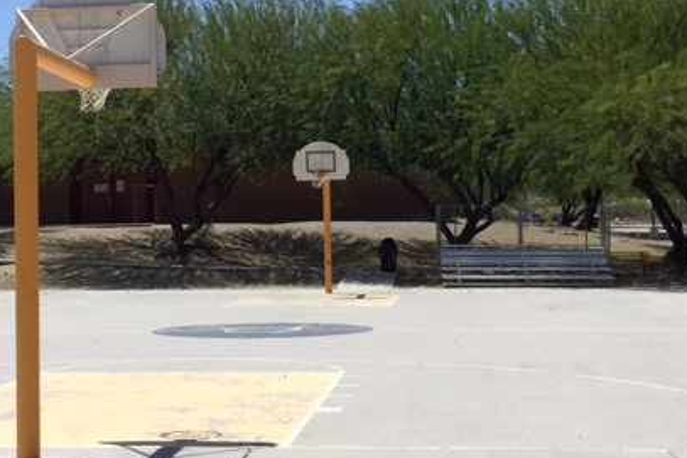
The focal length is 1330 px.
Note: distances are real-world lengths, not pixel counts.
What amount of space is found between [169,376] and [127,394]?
1508 millimetres

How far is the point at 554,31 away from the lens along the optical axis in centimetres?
3792

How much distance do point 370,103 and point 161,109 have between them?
6.10 m

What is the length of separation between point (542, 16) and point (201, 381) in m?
25.6

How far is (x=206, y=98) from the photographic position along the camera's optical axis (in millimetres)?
38167

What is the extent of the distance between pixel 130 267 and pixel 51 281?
109 inches

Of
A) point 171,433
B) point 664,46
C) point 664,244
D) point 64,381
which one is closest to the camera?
point 171,433

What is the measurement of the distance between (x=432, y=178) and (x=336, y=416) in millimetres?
29399

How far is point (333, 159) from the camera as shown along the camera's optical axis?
3216 cm

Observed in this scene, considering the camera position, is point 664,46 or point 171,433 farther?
point 664,46

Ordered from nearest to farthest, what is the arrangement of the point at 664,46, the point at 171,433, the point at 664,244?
the point at 171,433, the point at 664,46, the point at 664,244

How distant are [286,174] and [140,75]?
130 ft

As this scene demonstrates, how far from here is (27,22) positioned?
10629mm

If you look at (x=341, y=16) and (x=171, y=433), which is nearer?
(x=171, y=433)

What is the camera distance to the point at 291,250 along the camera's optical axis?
147 ft

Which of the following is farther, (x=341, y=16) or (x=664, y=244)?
(x=664, y=244)

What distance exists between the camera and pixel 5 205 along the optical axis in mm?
56728

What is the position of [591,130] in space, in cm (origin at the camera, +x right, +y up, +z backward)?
(630, 250, -3412)

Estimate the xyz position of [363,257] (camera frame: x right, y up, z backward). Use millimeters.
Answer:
(650, -931, -43607)

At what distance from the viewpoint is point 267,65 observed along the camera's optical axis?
38146 millimetres

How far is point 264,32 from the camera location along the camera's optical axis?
3858 cm

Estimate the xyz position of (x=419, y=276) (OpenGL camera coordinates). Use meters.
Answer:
(2.21, -1.37, -39.02)

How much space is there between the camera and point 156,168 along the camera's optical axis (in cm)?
4025
